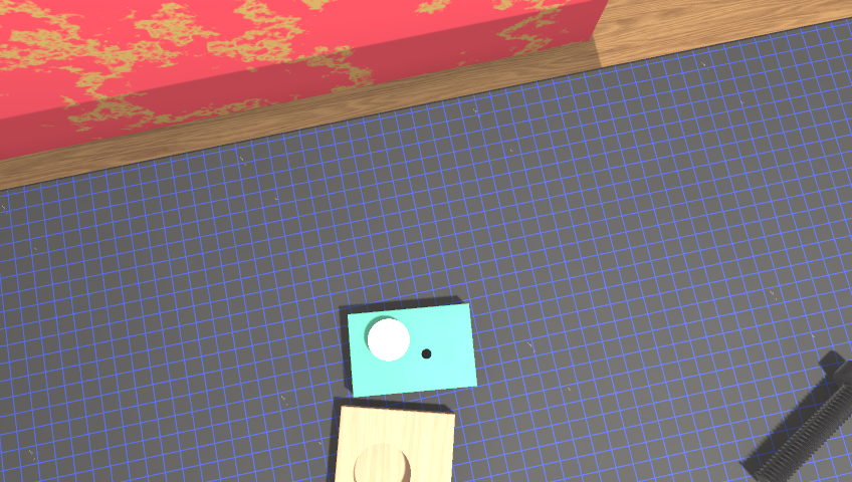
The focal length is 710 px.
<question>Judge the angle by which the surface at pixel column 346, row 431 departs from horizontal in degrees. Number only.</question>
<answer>0</answer>
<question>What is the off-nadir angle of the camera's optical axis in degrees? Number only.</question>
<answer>10</answer>
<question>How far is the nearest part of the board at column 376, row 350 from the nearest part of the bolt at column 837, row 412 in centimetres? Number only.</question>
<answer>17.9</answer>
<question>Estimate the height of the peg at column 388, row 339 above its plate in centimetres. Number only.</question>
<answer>0.8</answer>
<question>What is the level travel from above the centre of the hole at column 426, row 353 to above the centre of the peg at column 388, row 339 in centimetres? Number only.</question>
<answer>2.5</answer>
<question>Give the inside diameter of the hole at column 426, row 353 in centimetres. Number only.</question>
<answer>0.7</answer>
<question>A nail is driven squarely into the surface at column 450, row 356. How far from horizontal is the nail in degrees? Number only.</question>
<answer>90</answer>
